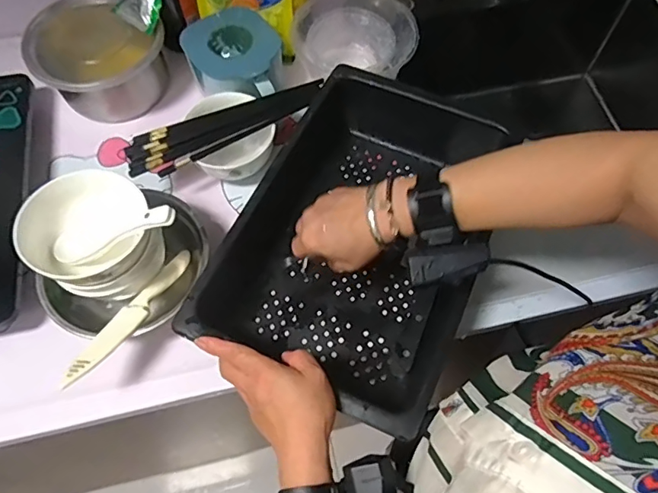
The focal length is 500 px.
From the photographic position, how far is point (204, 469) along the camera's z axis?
1224mm

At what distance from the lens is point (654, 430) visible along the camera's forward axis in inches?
7.83

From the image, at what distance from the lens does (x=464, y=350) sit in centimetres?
74.9

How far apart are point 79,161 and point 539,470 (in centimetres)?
62.8

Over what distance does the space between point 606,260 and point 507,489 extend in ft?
1.43

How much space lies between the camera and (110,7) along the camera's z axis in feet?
2.12

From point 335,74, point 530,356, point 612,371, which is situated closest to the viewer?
point 612,371

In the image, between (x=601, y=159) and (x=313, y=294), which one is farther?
(x=313, y=294)

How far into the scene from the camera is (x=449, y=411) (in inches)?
14.25

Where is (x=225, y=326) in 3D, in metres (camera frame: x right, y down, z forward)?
(-0.111, 0.087, 0.545)

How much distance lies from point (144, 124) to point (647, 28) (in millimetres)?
814

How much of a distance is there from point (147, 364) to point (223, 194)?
21.9 centimetres

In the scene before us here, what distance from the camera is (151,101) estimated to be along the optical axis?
68.3 cm

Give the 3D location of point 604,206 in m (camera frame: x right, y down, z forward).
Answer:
(0.202, -0.029, 0.357)

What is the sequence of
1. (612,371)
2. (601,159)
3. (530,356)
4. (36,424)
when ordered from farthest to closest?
(36,424)
(530,356)
(601,159)
(612,371)

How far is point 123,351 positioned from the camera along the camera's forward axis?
1.762ft

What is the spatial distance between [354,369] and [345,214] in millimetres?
182

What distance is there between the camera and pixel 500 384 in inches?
14.25

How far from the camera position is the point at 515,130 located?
0.93 metres

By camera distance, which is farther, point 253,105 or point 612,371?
point 253,105

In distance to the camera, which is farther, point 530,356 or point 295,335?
point 295,335

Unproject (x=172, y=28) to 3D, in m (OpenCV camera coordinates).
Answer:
(-0.216, -0.303, 0.705)

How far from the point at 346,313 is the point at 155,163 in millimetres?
271
